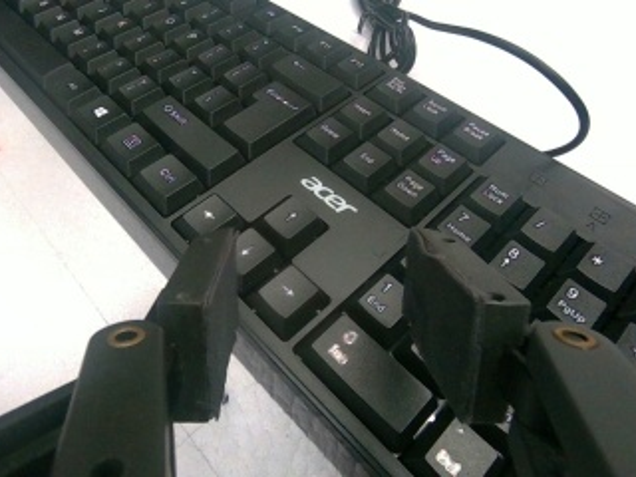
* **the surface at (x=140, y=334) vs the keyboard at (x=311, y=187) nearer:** the surface at (x=140, y=334)
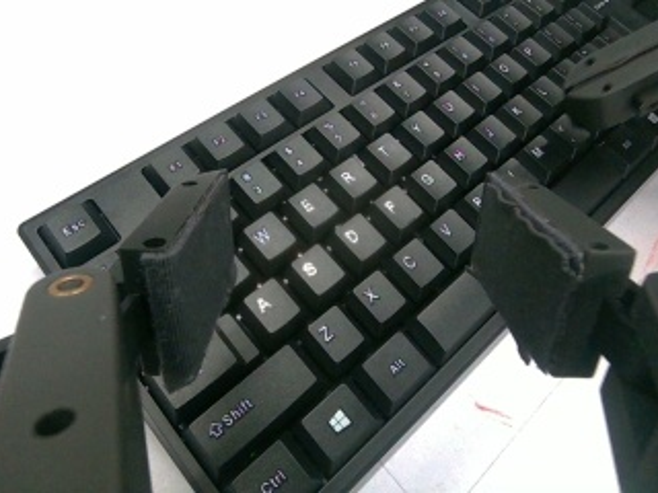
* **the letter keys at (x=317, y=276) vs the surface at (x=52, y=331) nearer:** the surface at (x=52, y=331)
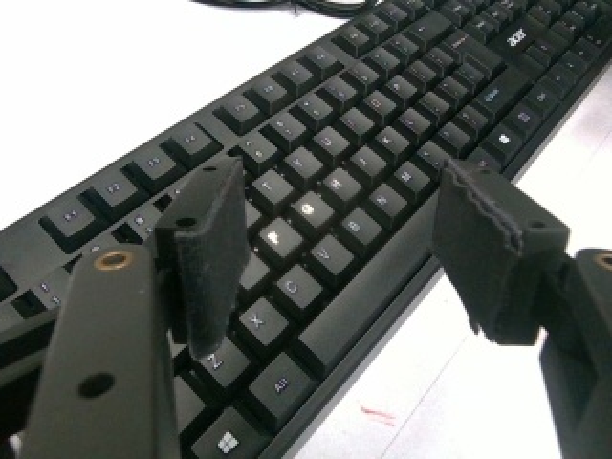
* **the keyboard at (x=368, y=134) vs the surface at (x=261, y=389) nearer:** the surface at (x=261, y=389)
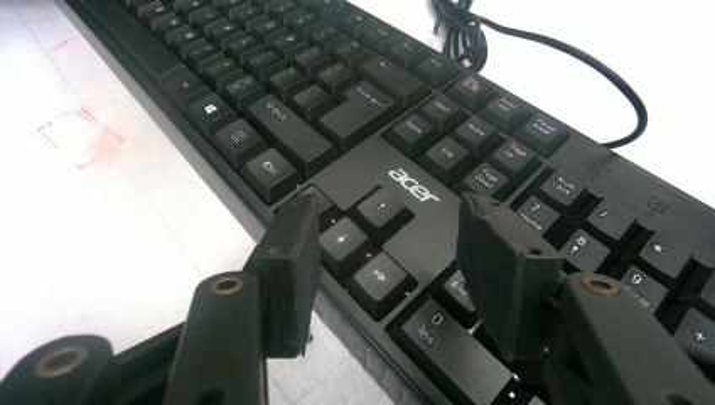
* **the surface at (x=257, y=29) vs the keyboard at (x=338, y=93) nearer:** the keyboard at (x=338, y=93)
